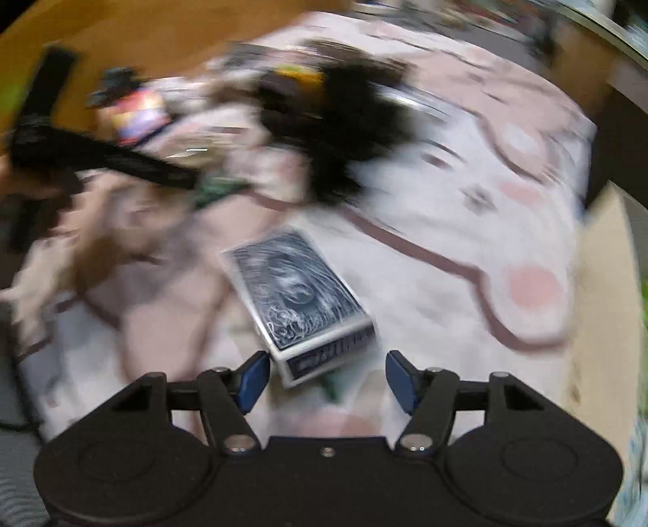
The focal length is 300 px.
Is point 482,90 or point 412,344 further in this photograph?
point 482,90

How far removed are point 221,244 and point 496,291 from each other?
21.1cm

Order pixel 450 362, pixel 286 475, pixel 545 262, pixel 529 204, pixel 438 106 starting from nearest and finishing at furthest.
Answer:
pixel 286 475 → pixel 450 362 → pixel 545 262 → pixel 529 204 → pixel 438 106

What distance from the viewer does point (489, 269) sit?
202mm

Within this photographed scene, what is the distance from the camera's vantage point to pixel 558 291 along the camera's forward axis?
18.4 cm

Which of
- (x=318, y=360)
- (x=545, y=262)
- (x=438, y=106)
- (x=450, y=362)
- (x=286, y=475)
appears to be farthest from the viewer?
(x=438, y=106)

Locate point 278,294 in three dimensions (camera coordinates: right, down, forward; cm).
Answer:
(-3.0, 0.8, 16.4)

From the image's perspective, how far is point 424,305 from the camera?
0.192 meters

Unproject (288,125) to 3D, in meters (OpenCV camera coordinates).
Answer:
(-0.042, -0.153, 0.267)

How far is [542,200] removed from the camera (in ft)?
0.764

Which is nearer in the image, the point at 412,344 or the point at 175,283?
the point at 412,344

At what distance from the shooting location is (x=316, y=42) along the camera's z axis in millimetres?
414

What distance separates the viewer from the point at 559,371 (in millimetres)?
157

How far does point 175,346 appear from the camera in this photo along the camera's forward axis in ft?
0.597

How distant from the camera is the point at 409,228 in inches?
8.79

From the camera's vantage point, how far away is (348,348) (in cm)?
14.8

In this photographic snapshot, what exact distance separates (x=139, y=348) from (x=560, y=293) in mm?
320

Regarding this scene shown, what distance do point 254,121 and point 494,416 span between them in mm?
357

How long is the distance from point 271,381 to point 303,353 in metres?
0.046

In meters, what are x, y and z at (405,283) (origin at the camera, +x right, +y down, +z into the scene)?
(0.050, 0.002, 0.200)

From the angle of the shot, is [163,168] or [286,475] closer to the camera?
[286,475]

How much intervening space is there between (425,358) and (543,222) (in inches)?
6.86
